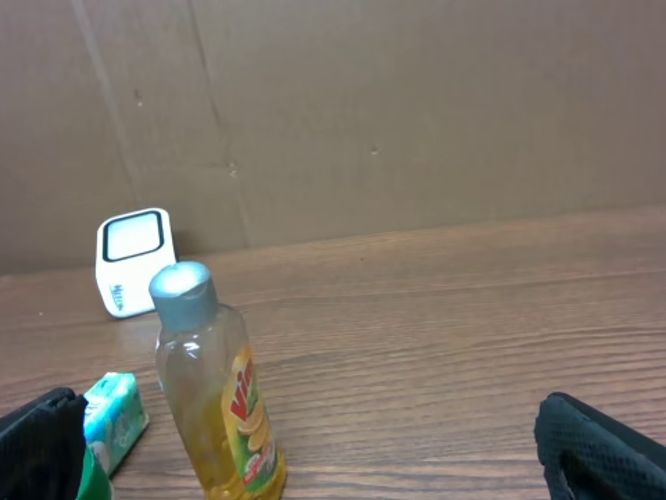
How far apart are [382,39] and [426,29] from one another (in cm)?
5.2

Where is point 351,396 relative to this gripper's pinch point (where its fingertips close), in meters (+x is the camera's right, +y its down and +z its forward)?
(0.017, 0.082, 0.263)

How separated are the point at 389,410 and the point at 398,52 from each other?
1.345 feet

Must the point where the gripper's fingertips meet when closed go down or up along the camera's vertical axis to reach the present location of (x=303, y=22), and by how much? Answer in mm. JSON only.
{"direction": "up", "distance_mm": 303}

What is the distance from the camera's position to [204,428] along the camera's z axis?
240 millimetres

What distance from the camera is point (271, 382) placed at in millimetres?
387

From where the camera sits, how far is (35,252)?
0.694m

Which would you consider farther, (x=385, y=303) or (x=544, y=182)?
(x=544, y=182)

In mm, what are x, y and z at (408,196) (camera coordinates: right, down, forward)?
(103, -73, 618)

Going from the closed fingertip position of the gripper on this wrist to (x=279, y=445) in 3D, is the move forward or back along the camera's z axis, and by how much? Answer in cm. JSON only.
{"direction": "forward", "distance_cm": 23.0}

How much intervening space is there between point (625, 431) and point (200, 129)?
0.594 meters

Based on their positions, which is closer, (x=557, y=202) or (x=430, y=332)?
(x=430, y=332)

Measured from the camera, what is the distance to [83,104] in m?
0.584

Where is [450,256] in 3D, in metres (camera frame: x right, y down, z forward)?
(0.142, 0.008, 0.550)

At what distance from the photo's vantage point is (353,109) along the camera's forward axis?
57.0 cm

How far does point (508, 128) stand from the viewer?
22.51 inches

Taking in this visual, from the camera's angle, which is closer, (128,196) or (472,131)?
(472,131)

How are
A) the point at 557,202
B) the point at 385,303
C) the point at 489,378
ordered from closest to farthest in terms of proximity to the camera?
the point at 489,378
the point at 385,303
the point at 557,202

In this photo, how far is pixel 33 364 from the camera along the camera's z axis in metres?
0.462

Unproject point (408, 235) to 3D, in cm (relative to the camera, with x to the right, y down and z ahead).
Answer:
(10.3, -2.0, 61.7)

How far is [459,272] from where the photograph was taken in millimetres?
508

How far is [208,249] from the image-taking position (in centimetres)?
67.2

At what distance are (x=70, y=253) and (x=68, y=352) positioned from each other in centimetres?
27.1

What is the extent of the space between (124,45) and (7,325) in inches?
14.90

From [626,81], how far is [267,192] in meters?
0.467

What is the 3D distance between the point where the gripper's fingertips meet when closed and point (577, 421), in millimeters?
49

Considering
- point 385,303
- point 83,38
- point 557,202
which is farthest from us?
point 557,202
